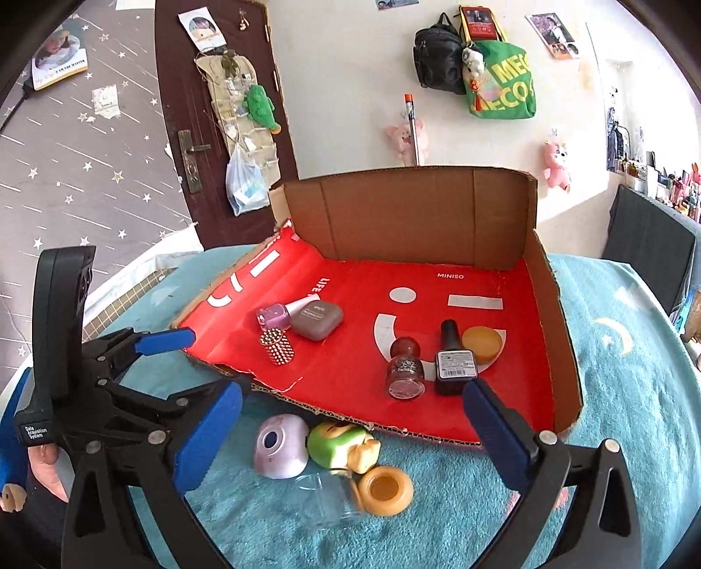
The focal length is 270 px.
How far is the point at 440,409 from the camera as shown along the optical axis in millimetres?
191

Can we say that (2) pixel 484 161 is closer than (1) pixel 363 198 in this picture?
No

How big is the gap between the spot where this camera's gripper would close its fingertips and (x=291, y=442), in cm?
8.1

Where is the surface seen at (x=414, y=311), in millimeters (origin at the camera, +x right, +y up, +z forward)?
(71, -8, 295)

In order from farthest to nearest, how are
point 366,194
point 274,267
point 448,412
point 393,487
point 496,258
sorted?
1. point 274,267
2. point 366,194
3. point 496,258
4. point 448,412
5. point 393,487

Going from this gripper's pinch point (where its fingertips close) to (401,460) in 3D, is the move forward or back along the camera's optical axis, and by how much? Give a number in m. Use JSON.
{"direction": "forward", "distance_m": 0.036}

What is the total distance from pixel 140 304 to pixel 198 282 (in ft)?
0.54

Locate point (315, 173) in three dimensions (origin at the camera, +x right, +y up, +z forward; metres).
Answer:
(-0.209, 0.757, 1.423)

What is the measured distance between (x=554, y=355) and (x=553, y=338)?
0.050ft

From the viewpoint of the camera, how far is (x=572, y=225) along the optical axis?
1.02 metres

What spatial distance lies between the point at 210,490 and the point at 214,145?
1158mm

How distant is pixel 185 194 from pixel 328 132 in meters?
0.84

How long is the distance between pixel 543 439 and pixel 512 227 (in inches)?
11.71

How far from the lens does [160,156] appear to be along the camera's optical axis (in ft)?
1.98

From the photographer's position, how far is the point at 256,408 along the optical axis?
0.22m

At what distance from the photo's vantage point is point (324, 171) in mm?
1397

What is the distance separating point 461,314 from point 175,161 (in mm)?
1018

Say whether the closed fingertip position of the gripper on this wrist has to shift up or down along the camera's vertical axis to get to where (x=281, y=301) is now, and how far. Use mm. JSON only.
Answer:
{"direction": "up", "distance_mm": 39}

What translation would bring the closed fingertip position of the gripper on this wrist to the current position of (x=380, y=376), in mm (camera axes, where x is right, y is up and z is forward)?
(24, -27, 100)

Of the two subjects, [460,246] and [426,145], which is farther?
[426,145]

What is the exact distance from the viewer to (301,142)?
4.351ft

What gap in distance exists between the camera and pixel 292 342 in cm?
28.4

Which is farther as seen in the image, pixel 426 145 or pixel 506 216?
pixel 426 145

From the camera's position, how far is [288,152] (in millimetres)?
1313

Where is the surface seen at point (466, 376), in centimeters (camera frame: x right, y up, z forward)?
(8.8, -5.5, 18.7)

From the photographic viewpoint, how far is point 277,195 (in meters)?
0.38

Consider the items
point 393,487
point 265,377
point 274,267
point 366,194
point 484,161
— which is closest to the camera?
point 393,487
